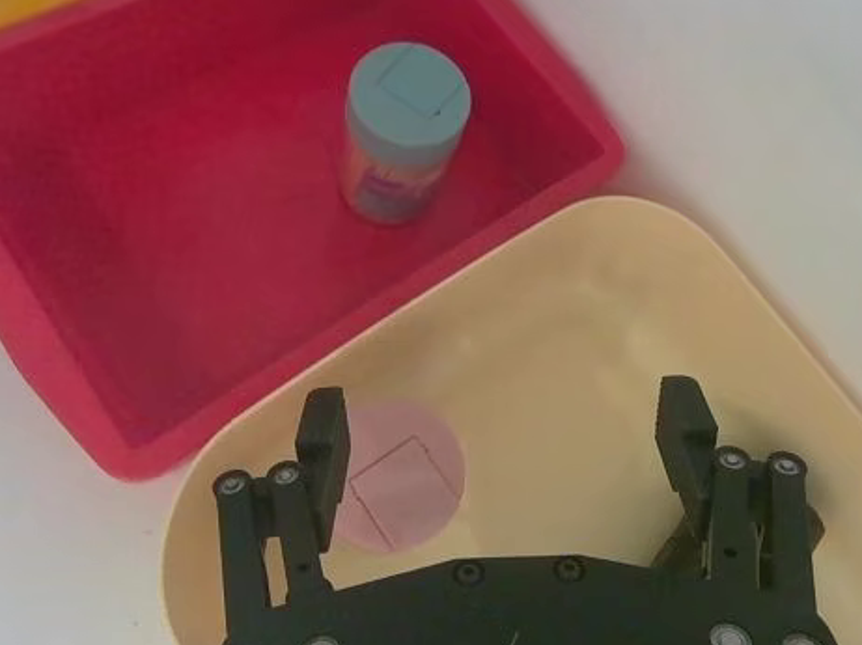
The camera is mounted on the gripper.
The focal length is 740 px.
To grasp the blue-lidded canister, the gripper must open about 4.5 centimetres.
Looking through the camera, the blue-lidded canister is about 29.0 centimetres away.
